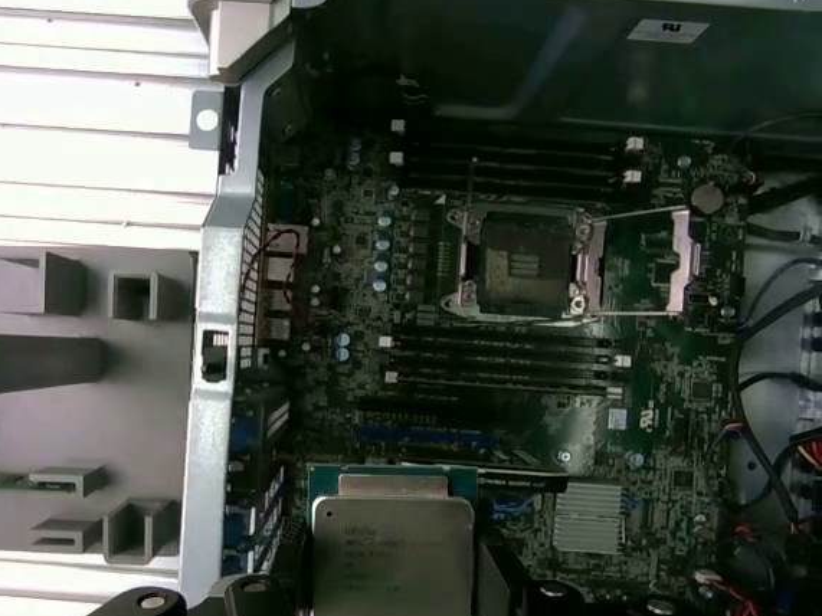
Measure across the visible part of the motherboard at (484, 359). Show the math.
Actual size: about 29.3 cm
Opposite edges: (274, 350), (724, 371)
Apparent size = sqrt((724 - 274)^2 + (371 - 350)^2) = 450 px
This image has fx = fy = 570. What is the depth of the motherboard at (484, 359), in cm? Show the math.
Distance = focal length * actual size / apparent size = 570 * 29.3 / 450 = 37.1 cm
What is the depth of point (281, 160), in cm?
34.5
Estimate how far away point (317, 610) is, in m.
0.153
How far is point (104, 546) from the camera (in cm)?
34.7
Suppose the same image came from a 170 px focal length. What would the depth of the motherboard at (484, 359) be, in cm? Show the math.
Distance = focal length * actual size / apparent size = 170 * 29.3 / 450 = 11.1 cm
